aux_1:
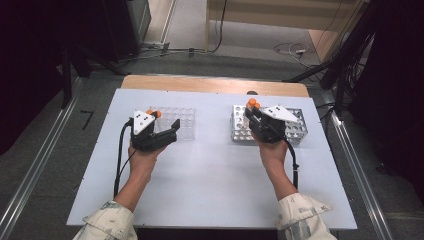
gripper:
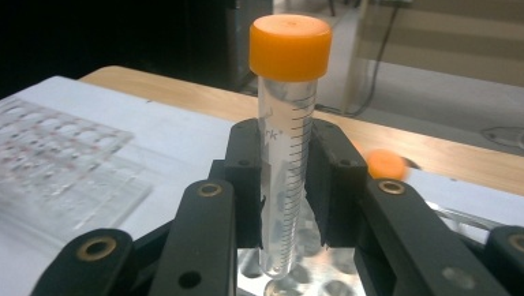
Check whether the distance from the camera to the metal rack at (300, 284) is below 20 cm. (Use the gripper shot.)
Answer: yes
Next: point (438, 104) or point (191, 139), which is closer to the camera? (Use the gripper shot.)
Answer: point (191, 139)
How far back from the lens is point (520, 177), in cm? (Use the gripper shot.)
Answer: 34 cm
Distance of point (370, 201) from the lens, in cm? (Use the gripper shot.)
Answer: 7 cm
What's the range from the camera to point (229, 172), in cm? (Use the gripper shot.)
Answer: 8 cm
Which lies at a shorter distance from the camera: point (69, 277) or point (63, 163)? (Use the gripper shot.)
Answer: point (69, 277)
